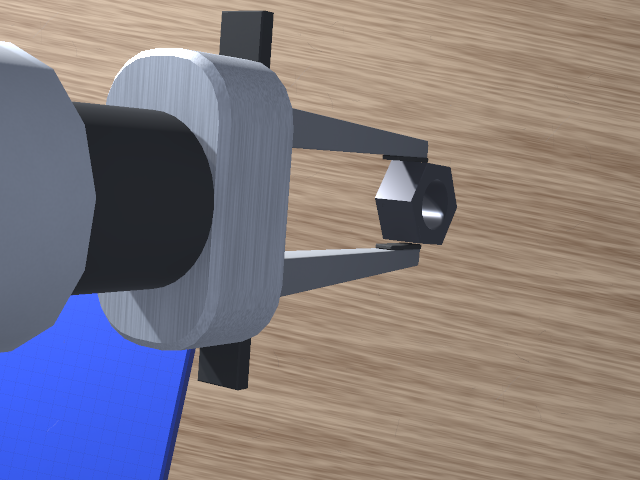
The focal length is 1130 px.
### Is the nut near x=408, y=200 nearer to the point the photo was taken from than the point at x=274, y=56? (Y/N)
Y

### Calculate the distance from the nut near x=408, y=200 to the point at x=550, y=342. (in feet) Number only.
3.2

### Estimate how far the point at x=381, y=360 lies from the point at x=274, y=56 in the physical scene. (in feet) Number only.
1.3

### Which has more distance from the camera: the point at x=228, y=127 or the point at x=613, y=141?
point at x=613, y=141

